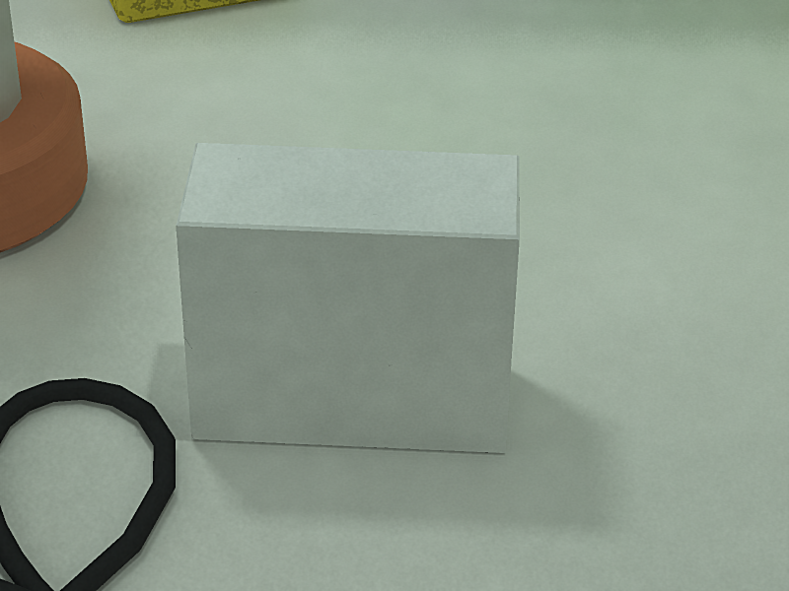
Not the length, the width: how wide is the box seen at (349, 295)?
[a] 138 mm [b] 221 mm [c] 86 mm
Answer: [c] 86 mm
Depth to the box seen at (349, 295), please.
[a] 279 mm [b] 856 mm [c] 1501 mm [d] 488 mm
Answer: [d] 488 mm
